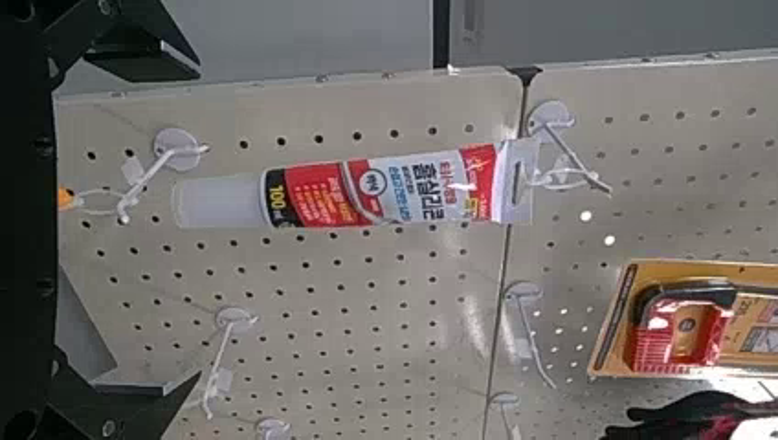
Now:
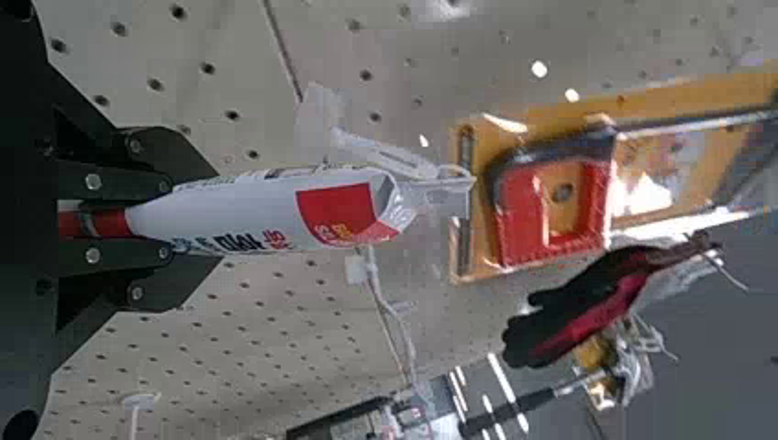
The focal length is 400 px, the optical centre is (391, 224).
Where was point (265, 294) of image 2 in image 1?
[415, 357]
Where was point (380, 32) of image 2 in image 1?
[576, 194]
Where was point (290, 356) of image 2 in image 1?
[401, 421]
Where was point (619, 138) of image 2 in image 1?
[738, 295]
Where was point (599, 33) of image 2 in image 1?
[718, 222]
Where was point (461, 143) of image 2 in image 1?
[627, 274]
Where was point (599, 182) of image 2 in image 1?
[717, 323]
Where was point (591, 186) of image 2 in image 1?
[711, 324]
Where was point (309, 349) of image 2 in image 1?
[418, 418]
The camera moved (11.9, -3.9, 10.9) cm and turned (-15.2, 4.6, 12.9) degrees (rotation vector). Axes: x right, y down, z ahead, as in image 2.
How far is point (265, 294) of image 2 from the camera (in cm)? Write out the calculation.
Same point in image 1: (415, 357)
Lens distortion: small
With the camera's turn undone = (415, 357) rotated by (15.2, -4.6, -12.9) degrees = (399, 242)
Disparity in x = 399 - 265 = 134 px
Pixels from centre = 399 - 391 = 8 px
Depth = (focal length × move right - pixels from centre × move ahead) / disparity = (400 × 11.9 - 8 × 10.9) / 134 = (4760 - 87.2) / 134 = 4672.8 / 134 = 34.9 cm
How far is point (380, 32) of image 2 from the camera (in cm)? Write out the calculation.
Same point in image 1: (576, 194)
Lens distortion: small
With the camera's turn undone = (576, 194) rotated by (15.2, -4.6, -12.9) degrees = (526, 46)
Disparity in x = 526 - 380 = 146 px
Pixels from centre = 526 - 391 = 135 px
Depth = (focal length × move right - pixels from centre × move ahead) / disparity = (400 × 11.9 - 135 × 10.9) / 146 = (4760 - 1471.5) / 146 = 3288.5 / 146 = 22.5 cm
